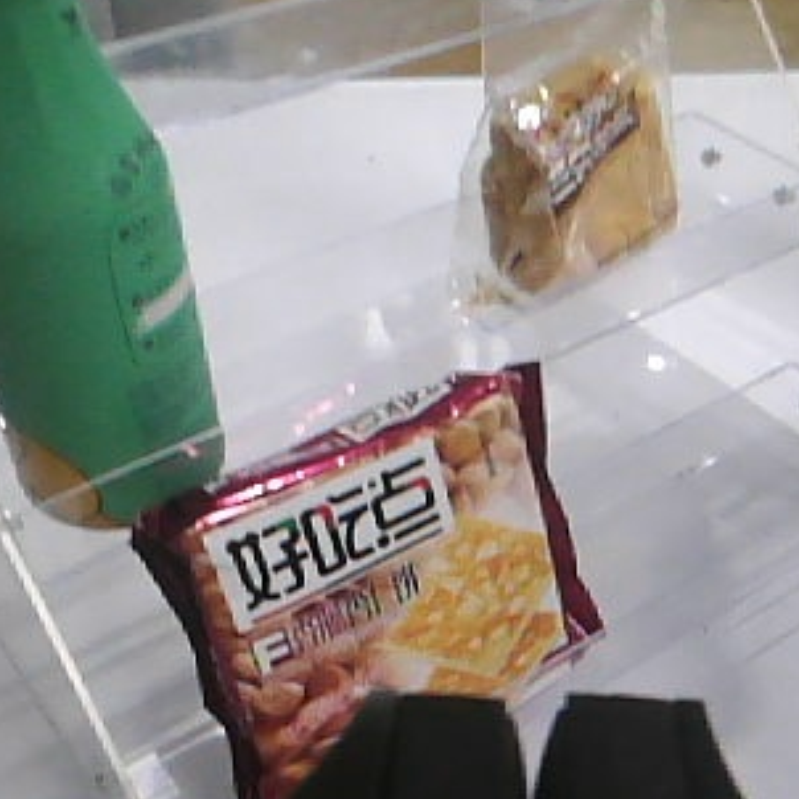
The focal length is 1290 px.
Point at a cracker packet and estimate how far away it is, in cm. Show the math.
Pixel: (390, 554)
Opposite edges: (198, 670), (555, 503)
Size in the image = √((555 − 198)² + (670 − 503)²) = 394 px
Actual size ≈ 13.4 cm
Depth = focal length × actual size ÷ size in the image = 1290 × 13.4 ÷ 394 = 43.9 cm
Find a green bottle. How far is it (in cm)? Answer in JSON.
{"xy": [48, 207], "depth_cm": 34.0}
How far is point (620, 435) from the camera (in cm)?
61.1
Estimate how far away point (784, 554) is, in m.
0.549
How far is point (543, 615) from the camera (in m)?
0.464
